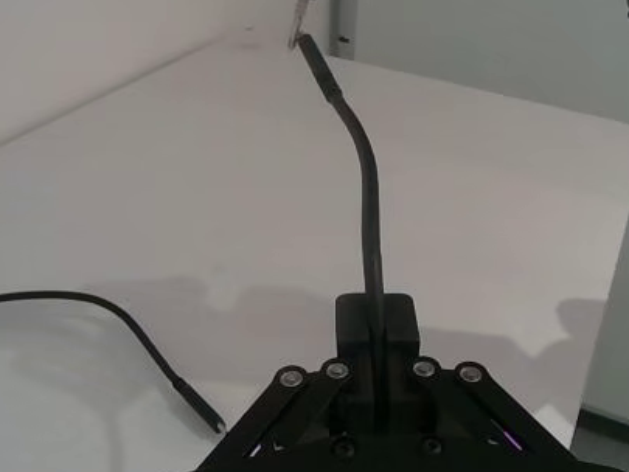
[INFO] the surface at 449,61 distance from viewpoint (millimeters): 928
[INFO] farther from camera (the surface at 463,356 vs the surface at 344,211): surface at 344,211
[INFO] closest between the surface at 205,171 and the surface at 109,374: surface at 109,374
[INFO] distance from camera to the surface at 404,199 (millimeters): 480
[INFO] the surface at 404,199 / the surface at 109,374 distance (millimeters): 254
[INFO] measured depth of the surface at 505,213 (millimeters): 458
